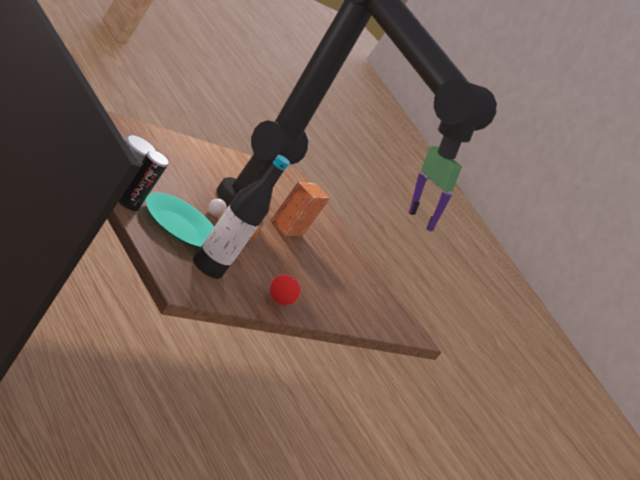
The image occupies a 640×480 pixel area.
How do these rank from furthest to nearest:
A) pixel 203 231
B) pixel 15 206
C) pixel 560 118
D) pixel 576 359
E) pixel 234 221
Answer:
pixel 560 118 > pixel 576 359 > pixel 203 231 > pixel 234 221 > pixel 15 206

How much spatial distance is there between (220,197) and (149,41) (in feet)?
9.560

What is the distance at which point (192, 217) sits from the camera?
263.9cm

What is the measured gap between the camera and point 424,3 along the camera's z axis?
766.9 cm

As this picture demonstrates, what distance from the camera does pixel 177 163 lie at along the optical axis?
9.398ft

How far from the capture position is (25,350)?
301.4 cm

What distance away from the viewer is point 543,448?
449.0cm

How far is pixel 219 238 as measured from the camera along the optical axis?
2.447 m

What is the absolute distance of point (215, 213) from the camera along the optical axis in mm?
2721

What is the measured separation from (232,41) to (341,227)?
3428 millimetres

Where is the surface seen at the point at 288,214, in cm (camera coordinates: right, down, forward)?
(-7.9, -6.4, 289.7)

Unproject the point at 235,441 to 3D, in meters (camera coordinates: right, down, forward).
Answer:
(-0.238, 0.567, 3.257)

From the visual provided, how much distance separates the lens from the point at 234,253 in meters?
2.465

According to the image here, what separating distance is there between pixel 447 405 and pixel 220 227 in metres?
2.060

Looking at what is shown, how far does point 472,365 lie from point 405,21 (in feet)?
7.952

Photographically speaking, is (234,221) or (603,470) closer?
(234,221)

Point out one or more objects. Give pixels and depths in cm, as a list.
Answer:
- can [144, 181]: 246.6 cm
- box [300, 209]: 287.8 cm

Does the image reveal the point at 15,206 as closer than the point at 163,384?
Yes
